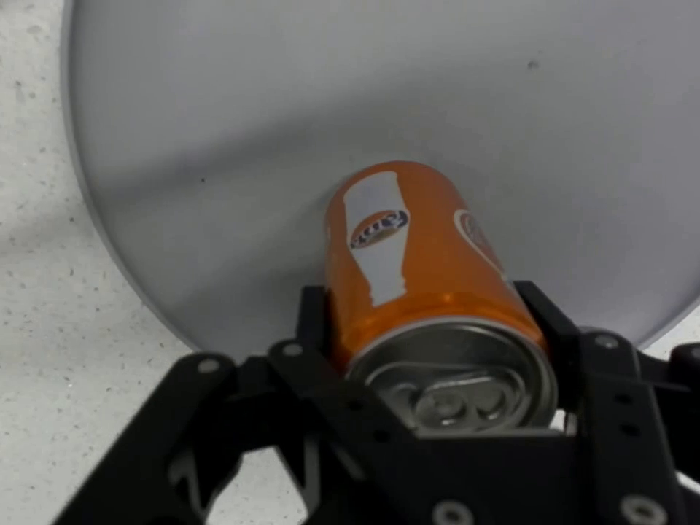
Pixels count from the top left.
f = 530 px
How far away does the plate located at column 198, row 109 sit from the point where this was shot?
7.7 in
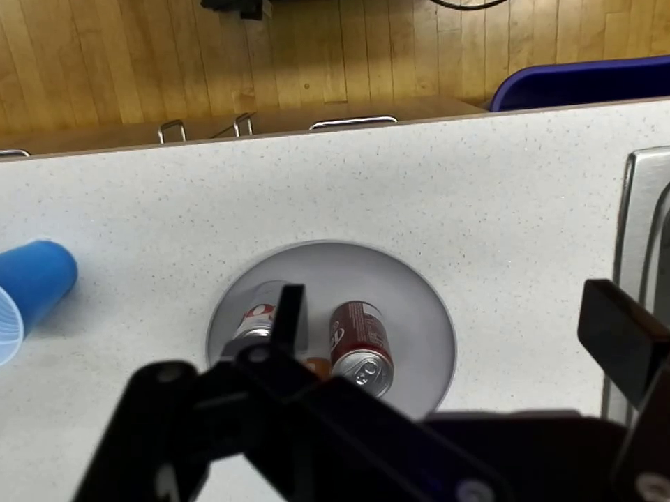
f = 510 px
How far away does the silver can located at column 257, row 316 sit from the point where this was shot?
17.4 in
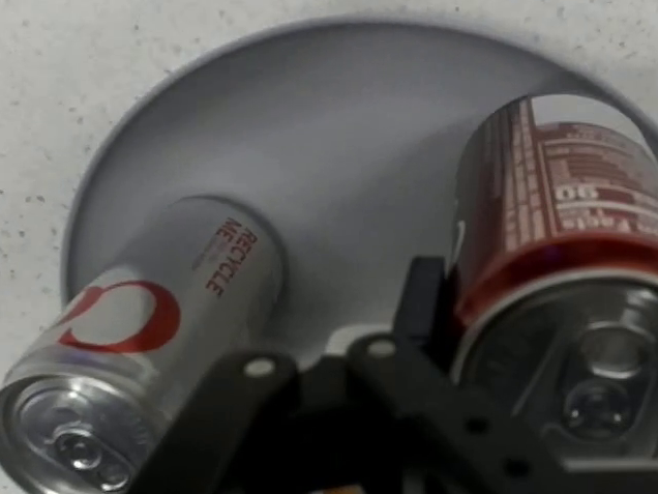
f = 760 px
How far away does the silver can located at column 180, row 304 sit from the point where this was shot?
9.4 in
